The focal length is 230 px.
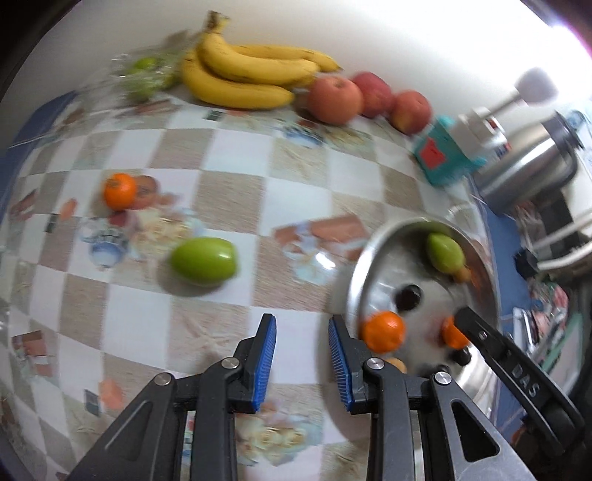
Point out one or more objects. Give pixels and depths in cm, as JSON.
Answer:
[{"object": "tablecloth", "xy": [222, 207], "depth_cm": 19.6}]

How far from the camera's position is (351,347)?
0.298ft

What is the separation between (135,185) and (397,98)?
381 millimetres

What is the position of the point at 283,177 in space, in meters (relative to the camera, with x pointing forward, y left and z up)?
(0.219, 0.017, 0.084)

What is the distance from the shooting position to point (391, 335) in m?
0.168

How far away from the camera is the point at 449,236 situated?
0.716ft

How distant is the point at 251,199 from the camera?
0.669 ft

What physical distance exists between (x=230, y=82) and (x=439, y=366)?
40.9cm

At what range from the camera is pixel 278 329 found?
0.179m

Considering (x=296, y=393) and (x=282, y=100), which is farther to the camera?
(x=282, y=100)

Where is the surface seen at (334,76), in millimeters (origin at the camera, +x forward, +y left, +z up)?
(225, -46, 242)

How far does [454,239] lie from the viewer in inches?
8.98

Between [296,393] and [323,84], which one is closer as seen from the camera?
[296,393]

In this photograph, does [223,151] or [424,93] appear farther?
[424,93]

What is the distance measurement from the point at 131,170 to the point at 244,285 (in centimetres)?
18.1

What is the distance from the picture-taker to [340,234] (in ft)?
0.711

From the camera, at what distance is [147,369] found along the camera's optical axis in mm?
140

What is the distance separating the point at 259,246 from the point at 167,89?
0.304 m
